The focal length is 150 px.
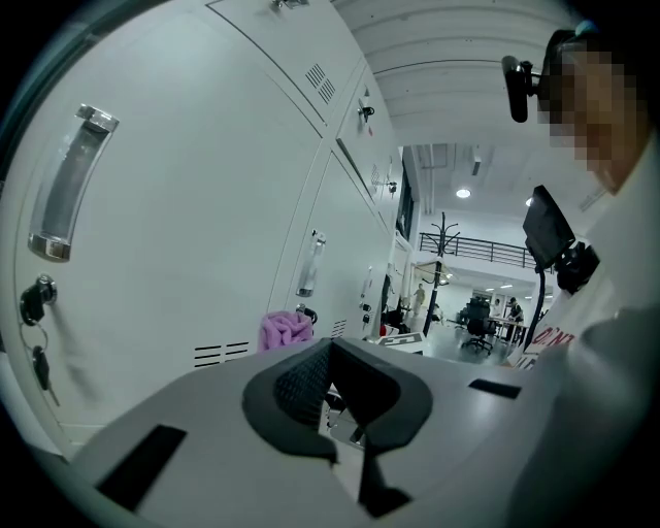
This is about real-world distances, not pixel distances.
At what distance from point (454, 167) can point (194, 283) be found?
576.5cm

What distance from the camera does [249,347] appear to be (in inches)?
6.78

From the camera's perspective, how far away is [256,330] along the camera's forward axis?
18.0 centimetres

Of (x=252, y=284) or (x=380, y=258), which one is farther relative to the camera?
(x=380, y=258)

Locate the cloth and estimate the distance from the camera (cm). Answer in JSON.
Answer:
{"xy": [285, 331], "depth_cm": 18.3}

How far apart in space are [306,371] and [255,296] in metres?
0.125

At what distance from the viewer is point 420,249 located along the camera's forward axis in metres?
5.507

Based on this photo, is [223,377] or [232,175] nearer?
[223,377]

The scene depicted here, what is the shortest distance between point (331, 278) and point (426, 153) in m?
5.056

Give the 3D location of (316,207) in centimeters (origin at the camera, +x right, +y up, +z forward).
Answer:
(-2.2, 8.9, 23.7)

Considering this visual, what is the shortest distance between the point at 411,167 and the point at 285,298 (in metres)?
5.121

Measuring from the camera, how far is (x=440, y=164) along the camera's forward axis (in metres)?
3.544

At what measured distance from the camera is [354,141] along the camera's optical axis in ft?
0.940

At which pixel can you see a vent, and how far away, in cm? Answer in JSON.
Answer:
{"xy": [221, 355], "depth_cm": 14.0}

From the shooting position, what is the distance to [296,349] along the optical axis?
8.9 cm

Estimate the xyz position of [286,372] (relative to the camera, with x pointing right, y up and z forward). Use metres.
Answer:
(-0.021, -0.052, 0.064)

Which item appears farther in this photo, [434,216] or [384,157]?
[434,216]

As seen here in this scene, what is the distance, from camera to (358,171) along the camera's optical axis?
1.070ft

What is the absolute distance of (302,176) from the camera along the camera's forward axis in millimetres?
200
